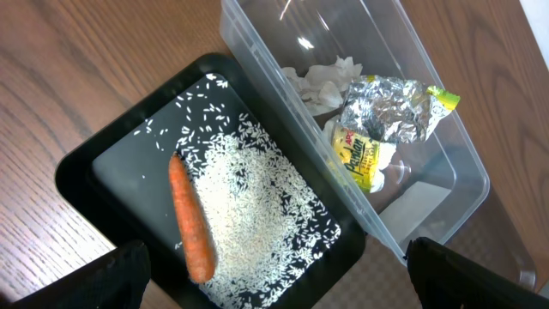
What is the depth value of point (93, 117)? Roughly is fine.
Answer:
Approx. 26 centimeters
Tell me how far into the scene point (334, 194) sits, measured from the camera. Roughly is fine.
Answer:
Approx. 32 centimeters
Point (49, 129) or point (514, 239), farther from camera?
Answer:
Point (514, 239)
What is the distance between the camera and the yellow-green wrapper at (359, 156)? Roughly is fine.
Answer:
Approx. 31 centimeters
